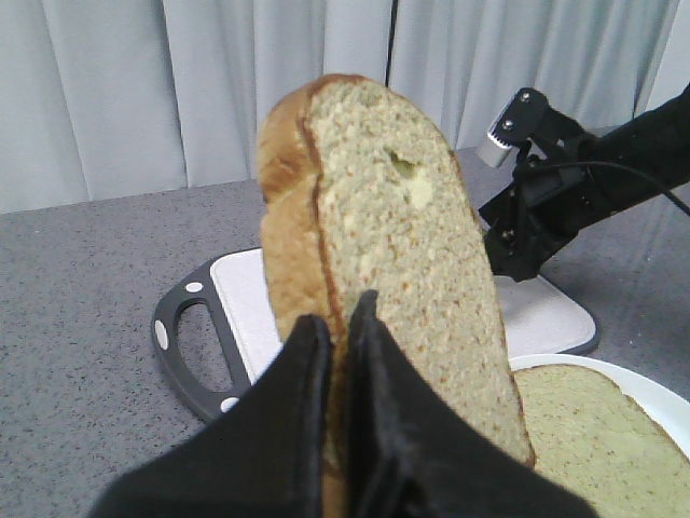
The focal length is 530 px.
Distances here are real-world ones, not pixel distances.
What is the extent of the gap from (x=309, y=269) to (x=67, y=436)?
12.43 inches

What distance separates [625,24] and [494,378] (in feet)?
2.86

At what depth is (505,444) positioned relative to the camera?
7.83 inches

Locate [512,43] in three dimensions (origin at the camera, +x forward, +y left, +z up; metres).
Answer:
(0.790, -0.247, 0.284)

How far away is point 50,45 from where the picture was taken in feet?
1.77

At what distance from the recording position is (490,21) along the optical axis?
74.3 centimetres

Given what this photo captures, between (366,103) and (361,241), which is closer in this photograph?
(361,241)

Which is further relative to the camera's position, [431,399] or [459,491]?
[431,399]

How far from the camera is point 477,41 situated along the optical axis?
758 millimetres

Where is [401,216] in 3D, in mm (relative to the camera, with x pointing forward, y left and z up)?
(159, -17, 6)

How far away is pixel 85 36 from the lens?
550 millimetres

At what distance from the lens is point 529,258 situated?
1.324 feet

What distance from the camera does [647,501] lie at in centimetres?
29.5

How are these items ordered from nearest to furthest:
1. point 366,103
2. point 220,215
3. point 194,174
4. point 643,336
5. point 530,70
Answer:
1. point 366,103
2. point 643,336
3. point 220,215
4. point 194,174
5. point 530,70

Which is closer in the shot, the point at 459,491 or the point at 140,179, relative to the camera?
the point at 459,491

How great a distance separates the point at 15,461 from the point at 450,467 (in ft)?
1.20

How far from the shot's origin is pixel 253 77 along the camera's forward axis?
0.66 metres

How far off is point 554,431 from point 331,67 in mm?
518

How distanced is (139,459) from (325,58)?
1.699ft

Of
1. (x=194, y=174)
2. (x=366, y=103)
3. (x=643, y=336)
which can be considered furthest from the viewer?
(x=194, y=174)

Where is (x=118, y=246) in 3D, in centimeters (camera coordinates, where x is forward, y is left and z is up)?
(55.5, 23.8, -1.2)

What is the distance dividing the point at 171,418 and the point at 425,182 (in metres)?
0.28

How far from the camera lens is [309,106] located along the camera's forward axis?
132mm
